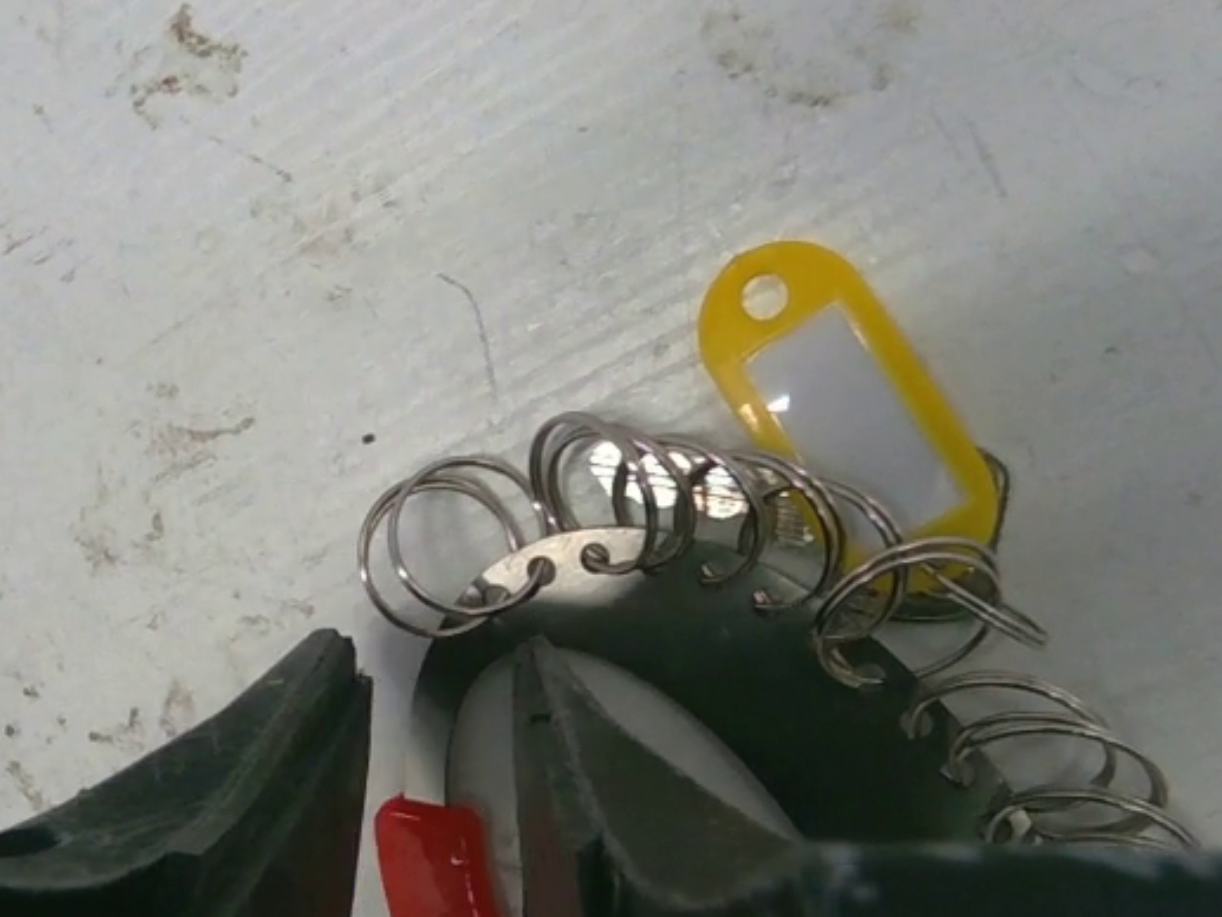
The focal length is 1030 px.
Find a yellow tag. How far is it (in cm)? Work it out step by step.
Pixel: (826, 384)
Edges: (738, 258), (931, 535)
Apparent size = sqrt((931 - 738)^2 + (535 - 258)^2) = 338 px
Real size: about 4.3 cm
Distance from the camera = focal length * real size / apparent size = 1030 * 4.3 / 338 = 13.1 cm
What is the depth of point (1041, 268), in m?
0.122
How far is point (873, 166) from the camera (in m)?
0.127
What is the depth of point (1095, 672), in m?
0.126
